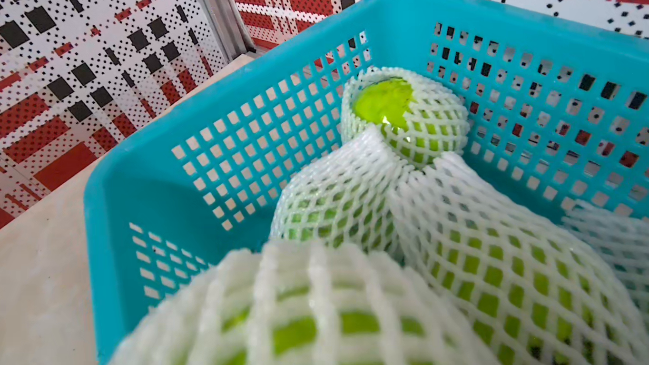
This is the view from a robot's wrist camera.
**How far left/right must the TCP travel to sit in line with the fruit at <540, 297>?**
right by 8.9cm

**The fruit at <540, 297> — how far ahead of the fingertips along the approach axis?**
2.2cm

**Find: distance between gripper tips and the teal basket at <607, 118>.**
18.7cm

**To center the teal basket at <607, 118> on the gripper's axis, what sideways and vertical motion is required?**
right by 15.9cm; up by 3.0cm

